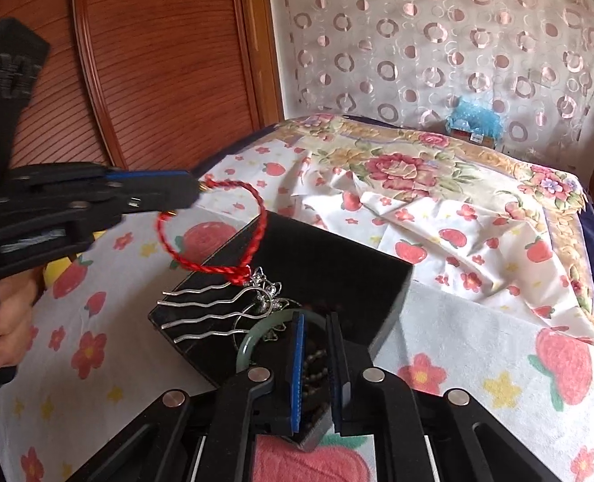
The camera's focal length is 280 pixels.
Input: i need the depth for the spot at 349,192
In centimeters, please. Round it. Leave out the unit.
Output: 79
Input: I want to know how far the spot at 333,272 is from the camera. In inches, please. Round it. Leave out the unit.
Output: 8
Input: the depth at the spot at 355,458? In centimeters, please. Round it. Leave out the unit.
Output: 13
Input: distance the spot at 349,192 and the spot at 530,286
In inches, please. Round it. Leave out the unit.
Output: 22
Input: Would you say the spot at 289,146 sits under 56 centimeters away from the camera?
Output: No.
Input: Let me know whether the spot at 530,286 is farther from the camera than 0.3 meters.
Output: Yes.
